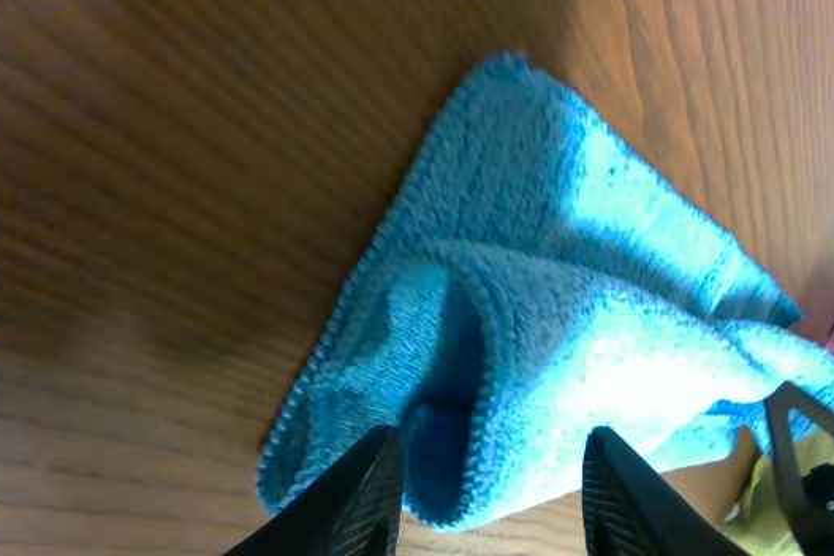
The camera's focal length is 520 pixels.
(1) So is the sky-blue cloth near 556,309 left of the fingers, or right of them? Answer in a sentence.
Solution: To line up with the sky-blue cloth near 556,309, the gripper must shift right.
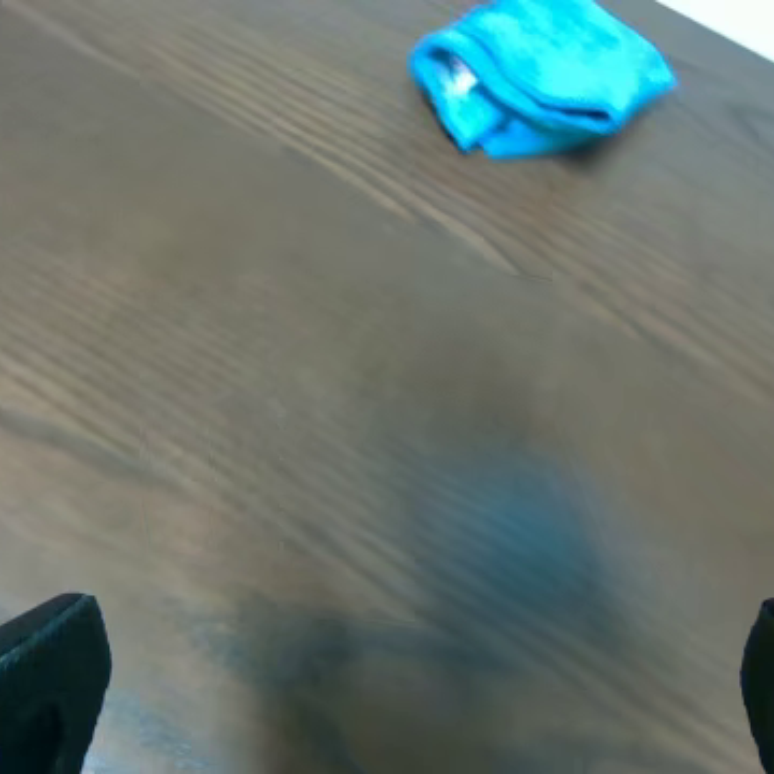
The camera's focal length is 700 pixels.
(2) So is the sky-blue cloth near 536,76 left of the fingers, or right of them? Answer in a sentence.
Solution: To line up with the sky-blue cloth near 536,76, the gripper must shift right.
